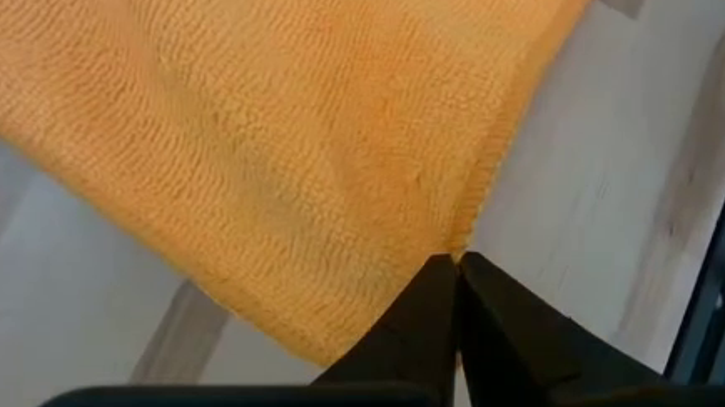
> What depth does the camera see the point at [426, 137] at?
approximately 13.9 cm
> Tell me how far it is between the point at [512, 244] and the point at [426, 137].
approximately 4.8 cm
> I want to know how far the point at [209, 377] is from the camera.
approximately 14.5 cm
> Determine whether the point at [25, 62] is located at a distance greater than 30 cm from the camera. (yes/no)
no
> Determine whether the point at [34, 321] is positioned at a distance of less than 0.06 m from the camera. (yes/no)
no
